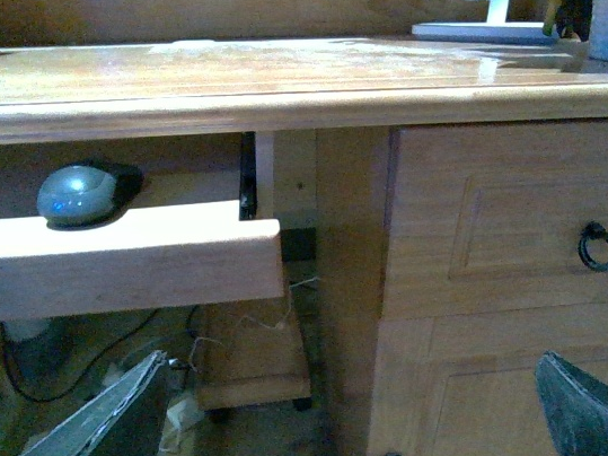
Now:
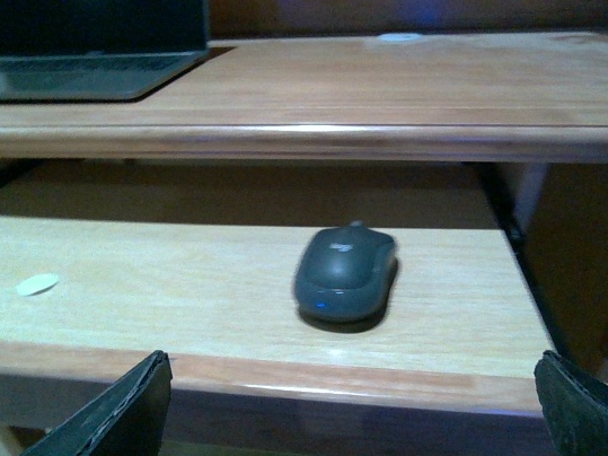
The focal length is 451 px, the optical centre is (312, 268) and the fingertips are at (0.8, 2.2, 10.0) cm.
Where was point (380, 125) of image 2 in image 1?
[87, 102]
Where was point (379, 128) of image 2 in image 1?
[86, 104]
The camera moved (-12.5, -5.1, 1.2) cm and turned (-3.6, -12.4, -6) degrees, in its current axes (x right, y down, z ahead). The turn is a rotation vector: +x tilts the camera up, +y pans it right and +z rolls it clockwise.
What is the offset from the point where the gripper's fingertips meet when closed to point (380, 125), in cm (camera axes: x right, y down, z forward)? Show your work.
In image 1: (87, 102)
Lens distortion: small
Without the rotation = (87, 102) rotated by (3.6, 12.4, 6) degrees = (213, 66)
Disparity in x = 213 − 380 = -167 px
Pixels from centre = 213 − 312 = -99 px
Depth = (focal length × move right − pixels from centre × move ahead) ÷ disparity = (451 × (-12.5) − (-99) × 1.2) ÷ (-167) = (-5637.5 − (-118.8)) ÷ (-167) = -5518.7 ÷ (-167) = 33.0 cm
Right of the camera = (x − centre x) × depth ÷ focal length = (380 − 312) × 33.0 ÷ 451 = 5.0 cm
Down from the camera = (y − centre y) × depth ÷ focal length = (125 − 268) × 33.0 ÷ 451 = -10.5 cm
Offset = (right, down, depth) − fingertips = (5.0, -10.5, 33.0) − (0.8, 2.2, 10.0) = (4.2, -12.7, 23.0) cm
Between the fingers? no
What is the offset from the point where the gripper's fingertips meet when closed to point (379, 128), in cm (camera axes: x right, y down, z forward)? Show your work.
In image 1: (86, 104)
Lens distortion: small
Without the rotation = (86, 104) rotated by (3.6, 12.4, 6) degrees = (212, 68)
Disparity in x = 212 − 379 = -167 px
Pixels from centre = 212 − 312 = -100 px
Depth = (focal length × move right − pixels from centre × move ahead) ÷ disparity = (451 × (-12.5) − (-100) × 1.2) ÷ (-167) = (-5637.5 − (-120)) ÷ (-167) = -5517.5 ÷ (-167) = 33.0 cm
Right of the camera = (x − centre x) × depth ÷ focal length = (379 − 312) × 33.0 ÷ 451 = 4.9 cm
Down from the camera = (y − centre y) × depth ÷ focal length = (128 − 268) × 33.0 ÷ 451 = -10.2 cm
Offset = (right, down, depth) − fingertips = (4.9, -10.2, 33.0) − (0.8, 2.2, 10.0) = (4.1, -12.4, 23.0) cm
Between the fingers? no
